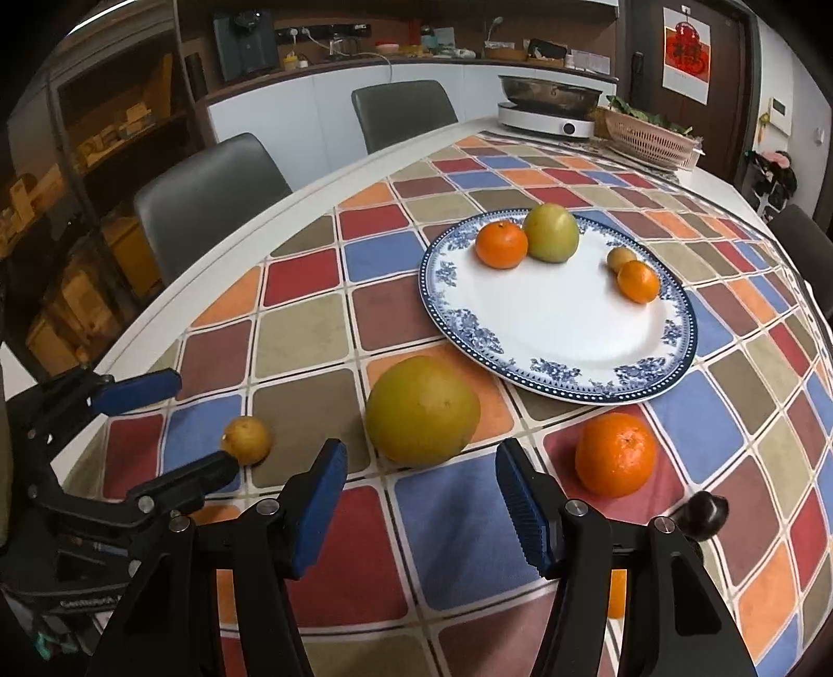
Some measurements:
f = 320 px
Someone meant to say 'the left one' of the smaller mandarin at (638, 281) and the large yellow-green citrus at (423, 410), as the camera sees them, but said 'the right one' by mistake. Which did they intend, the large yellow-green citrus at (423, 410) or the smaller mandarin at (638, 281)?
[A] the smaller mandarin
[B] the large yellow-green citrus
[B]
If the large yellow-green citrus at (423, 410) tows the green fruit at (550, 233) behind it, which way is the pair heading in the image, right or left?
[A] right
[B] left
[B]
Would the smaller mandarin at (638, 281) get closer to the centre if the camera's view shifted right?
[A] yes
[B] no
[A]
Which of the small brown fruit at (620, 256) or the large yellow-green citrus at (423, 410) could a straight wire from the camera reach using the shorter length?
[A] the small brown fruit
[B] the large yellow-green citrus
[B]
